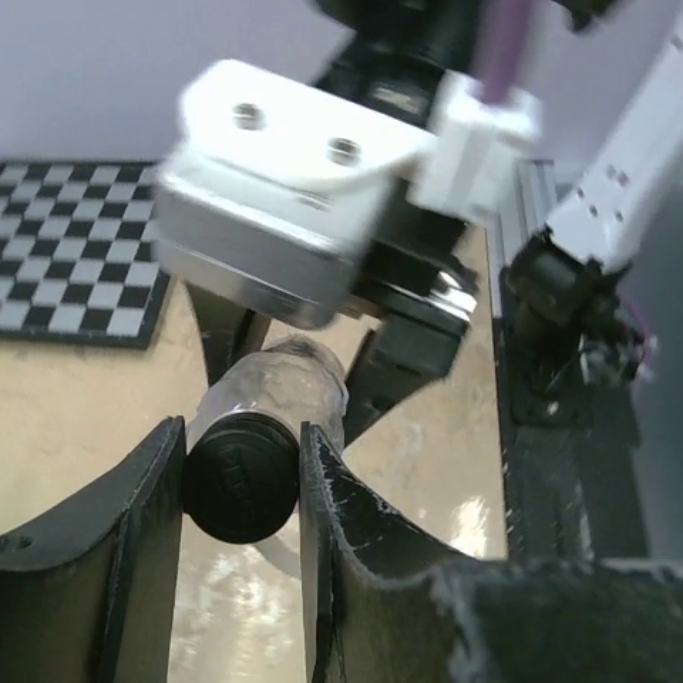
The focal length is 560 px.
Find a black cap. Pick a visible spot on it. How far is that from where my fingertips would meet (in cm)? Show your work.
Where the fingertips would meet: pixel (243, 437), depth ~ 14.8 cm
Black cap: pixel (241, 470), depth ~ 14.0 cm
Forward = object depth - fingertip depth = 14.0 - 14.8 = -0.8 cm
Right of the fingertips ~ 0.0 cm
Down from the fingertips ~ 0.7 cm
Distance = sqrt(forward**2 + right**2 + down**2) = sqrt((-0.8)**2 + 0.0**2 + 0.7**2) = 1.1 cm
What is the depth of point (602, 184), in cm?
41.6
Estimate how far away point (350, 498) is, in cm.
9.4
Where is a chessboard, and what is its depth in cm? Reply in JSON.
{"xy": [47, 262], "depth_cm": 68.7}
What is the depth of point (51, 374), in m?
0.61
